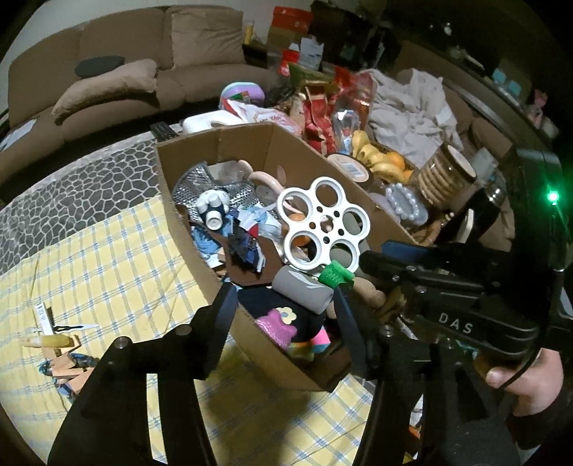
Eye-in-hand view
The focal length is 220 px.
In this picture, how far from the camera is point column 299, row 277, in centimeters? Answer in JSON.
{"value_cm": 20.6}

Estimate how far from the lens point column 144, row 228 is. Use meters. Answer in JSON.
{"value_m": 0.312}

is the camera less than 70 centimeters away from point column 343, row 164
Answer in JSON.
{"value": true}

